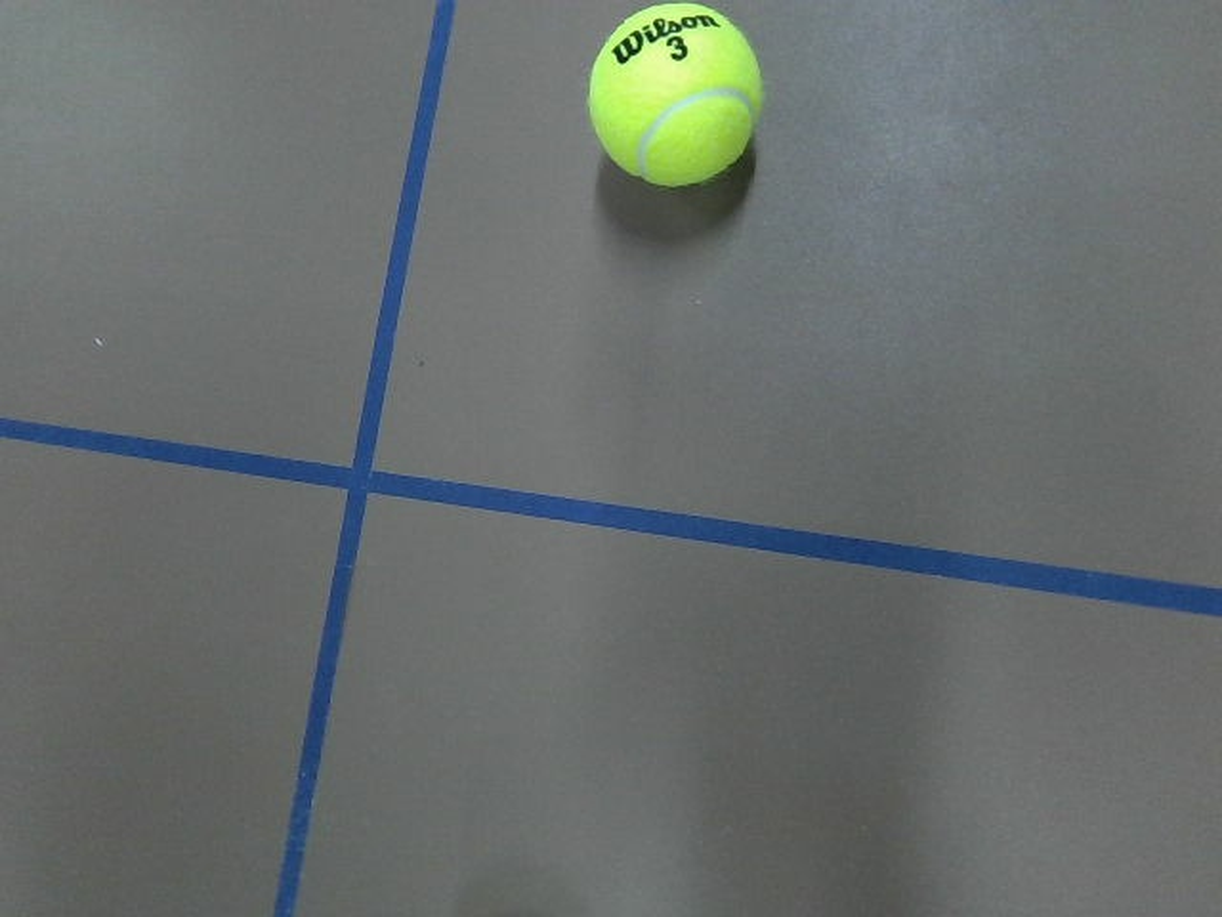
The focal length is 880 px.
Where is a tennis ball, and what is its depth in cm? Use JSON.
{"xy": [676, 86], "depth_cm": 32.7}
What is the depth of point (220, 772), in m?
0.41
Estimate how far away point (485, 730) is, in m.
0.38
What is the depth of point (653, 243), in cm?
38.8
